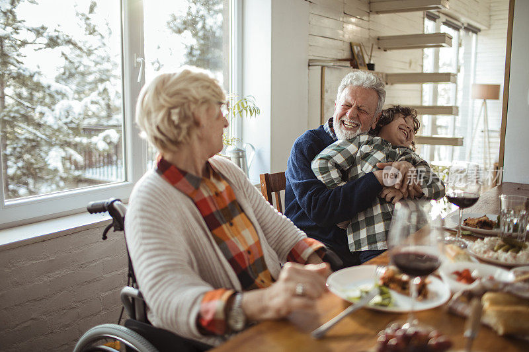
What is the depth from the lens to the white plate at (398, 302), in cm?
108.9
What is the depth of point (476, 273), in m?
1.148
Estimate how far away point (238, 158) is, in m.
3.057
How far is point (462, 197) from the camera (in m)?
1.464
